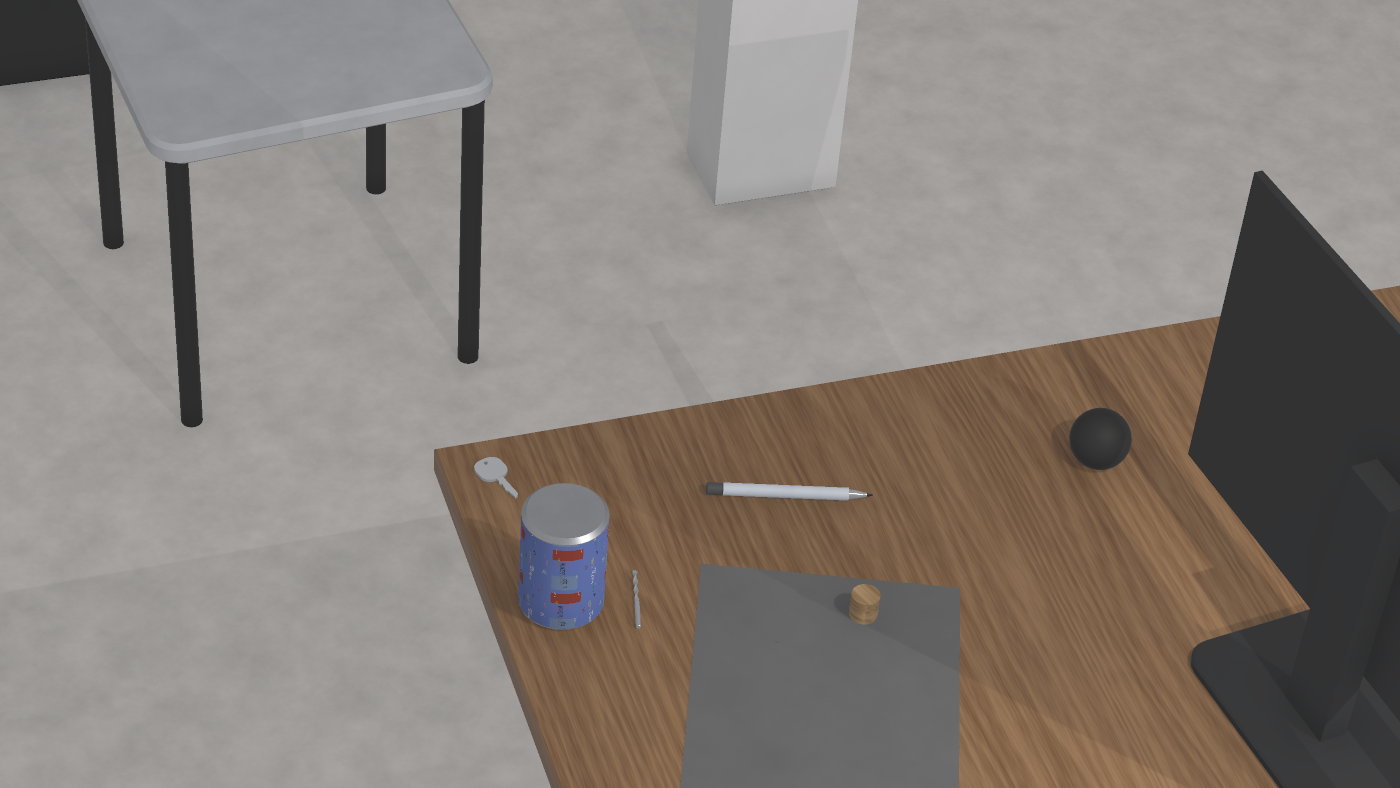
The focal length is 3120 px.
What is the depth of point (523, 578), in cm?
264.2
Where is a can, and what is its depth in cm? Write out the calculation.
Position in the image: (563, 556)
Edges: (558, 629), (567, 483)
Size in pixels = √((567 − 558)² + (629 − 483)²) = 146 px
Actual size ≈ 12.6 cm
Depth = focal length × actual size ÷ size in pixels = 3120 × 12.6 ÷ 146 = 269.3 cm
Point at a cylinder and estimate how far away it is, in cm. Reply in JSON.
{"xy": [864, 604], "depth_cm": 267.2}
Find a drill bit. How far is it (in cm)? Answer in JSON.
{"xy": [636, 601], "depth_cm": 268.5}
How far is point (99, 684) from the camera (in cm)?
369.1
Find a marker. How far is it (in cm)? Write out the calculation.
Position in the image: (783, 491)
Edges: (706, 488), (872, 495)
Size in pixels = √((872 − 706)² + (495 − 488)²) = 166 px
Actual size ≈ 14.9 cm
Depth = focal length × actual size ÷ size in pixels = 3120 × 14.9 ÷ 166 = 280.0 cm
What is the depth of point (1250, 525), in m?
2.685
